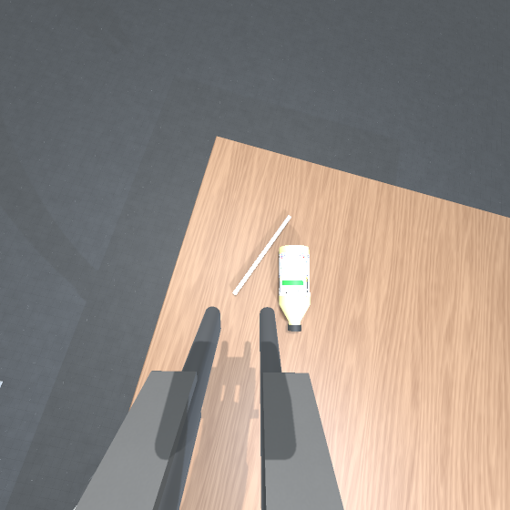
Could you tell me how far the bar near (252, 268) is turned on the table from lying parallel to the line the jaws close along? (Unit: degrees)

Approx. 55 deg

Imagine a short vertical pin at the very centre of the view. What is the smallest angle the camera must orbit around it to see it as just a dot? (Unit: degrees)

Approx. 12 deg

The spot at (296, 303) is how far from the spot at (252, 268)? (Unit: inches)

Approx. 5 inches

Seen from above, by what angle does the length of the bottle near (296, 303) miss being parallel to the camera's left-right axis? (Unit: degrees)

Approx. 88 deg

